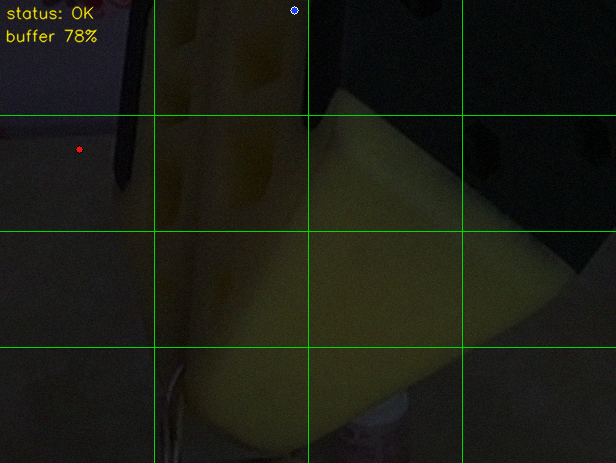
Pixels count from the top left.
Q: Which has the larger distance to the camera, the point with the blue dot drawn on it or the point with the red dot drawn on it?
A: the point with the red dot drawn on it
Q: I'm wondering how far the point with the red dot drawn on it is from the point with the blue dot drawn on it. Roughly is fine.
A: around 579 millimeters
